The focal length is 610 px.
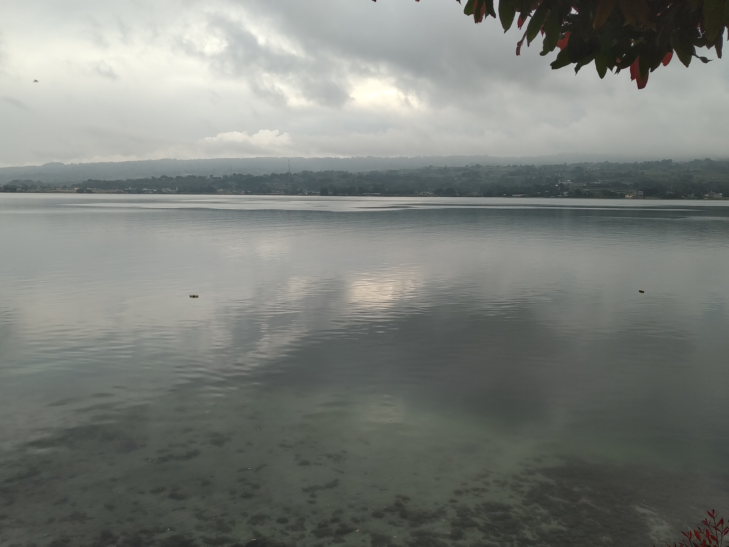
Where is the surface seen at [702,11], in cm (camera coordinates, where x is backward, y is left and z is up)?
(-407, -221, 171)

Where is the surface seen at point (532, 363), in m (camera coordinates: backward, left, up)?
(-14.85, -4.09, -2.20)

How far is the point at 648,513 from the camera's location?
7627 mm

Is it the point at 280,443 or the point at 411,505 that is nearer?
the point at 411,505

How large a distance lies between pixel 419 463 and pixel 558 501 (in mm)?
2024

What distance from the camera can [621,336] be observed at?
1791 centimetres

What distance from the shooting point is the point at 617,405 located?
39.4 ft

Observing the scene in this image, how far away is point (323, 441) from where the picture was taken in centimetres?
977

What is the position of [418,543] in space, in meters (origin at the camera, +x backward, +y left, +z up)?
(-6.86, -0.60, -3.05)

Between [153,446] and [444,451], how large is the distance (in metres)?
4.50

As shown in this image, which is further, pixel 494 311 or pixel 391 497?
pixel 494 311

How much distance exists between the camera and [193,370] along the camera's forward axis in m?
13.6

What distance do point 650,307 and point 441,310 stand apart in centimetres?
819

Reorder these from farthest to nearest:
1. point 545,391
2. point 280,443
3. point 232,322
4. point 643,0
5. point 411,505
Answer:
1. point 232,322
2. point 545,391
3. point 280,443
4. point 411,505
5. point 643,0

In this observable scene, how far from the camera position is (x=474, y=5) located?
447 cm

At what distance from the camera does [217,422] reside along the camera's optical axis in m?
10.5

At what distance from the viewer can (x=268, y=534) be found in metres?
7.05

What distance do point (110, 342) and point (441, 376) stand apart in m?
8.78

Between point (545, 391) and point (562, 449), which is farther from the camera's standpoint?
point (545, 391)

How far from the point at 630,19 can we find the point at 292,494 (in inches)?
263

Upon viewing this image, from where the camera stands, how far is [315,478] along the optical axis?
845cm

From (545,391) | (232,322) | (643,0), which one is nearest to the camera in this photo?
(643,0)

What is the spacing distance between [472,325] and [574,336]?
3.05 metres
